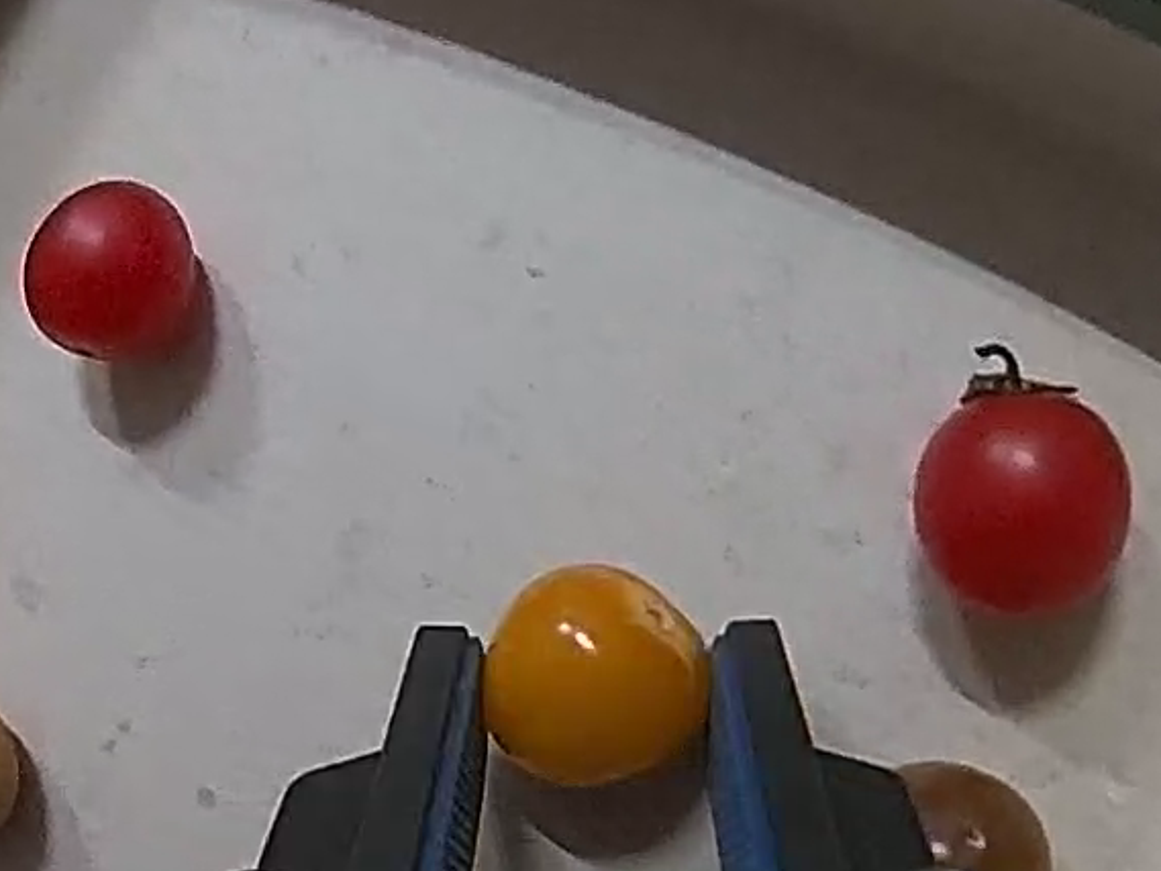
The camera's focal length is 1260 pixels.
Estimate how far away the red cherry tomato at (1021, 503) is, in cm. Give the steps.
Actual size ≈ 2.1 cm
Edges: (965, 598), (1082, 401)
Size in the image = √((1082 − 965)² + (598 − 401)²) = 229 px
Distance = focal length × actual size / size in the image = 1260 × 2.1 / 229 = 11.6 cm
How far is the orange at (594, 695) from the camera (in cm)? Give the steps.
Actual size ≈ 2.1 cm
Edges: (594, 566), (594, 784)
Size in the image = 784 − 566 = 218 px
Distance = focal length × actual size / size in the image = 1260 × 2.1 / 218 = 12.1 cm
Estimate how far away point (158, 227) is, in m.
0.14
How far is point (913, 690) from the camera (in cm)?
12.4
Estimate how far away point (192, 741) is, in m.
0.14
